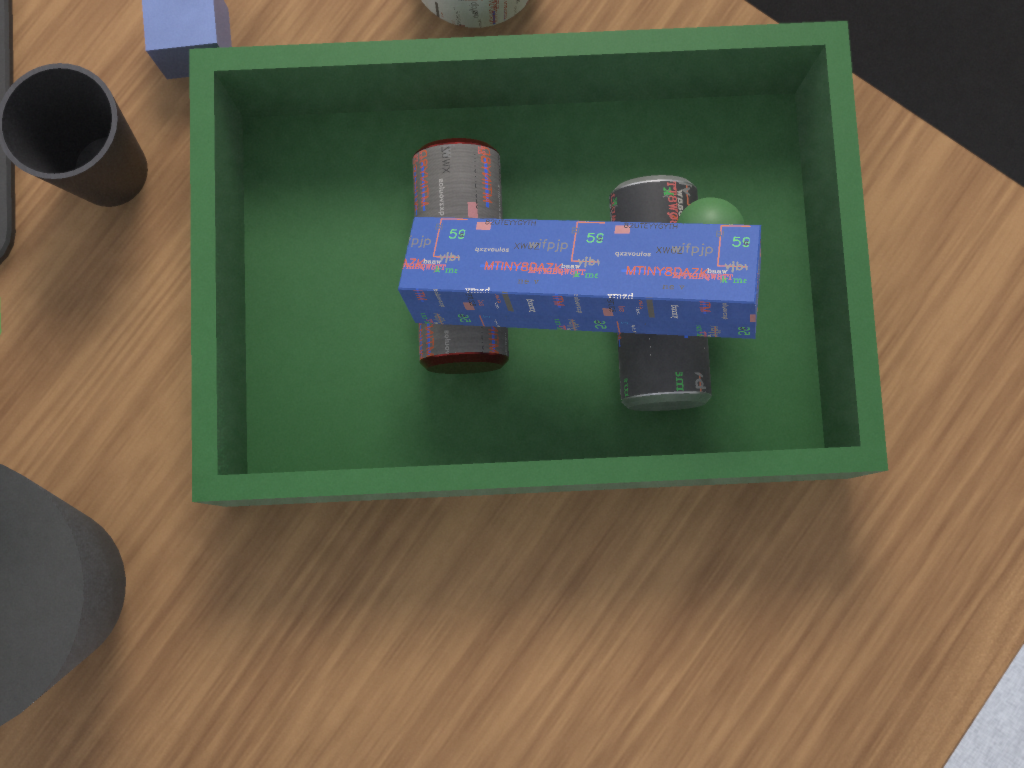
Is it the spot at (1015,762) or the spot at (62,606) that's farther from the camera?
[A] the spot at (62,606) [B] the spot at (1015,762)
B

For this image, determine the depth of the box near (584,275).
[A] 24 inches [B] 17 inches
A

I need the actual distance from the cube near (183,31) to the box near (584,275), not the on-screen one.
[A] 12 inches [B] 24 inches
A

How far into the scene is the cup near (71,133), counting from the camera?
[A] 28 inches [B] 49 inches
A

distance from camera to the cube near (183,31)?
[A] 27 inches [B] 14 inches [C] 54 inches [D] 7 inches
A

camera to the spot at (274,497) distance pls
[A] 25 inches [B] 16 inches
A

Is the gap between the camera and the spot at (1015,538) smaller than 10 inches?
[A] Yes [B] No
B

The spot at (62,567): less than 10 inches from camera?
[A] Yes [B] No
B

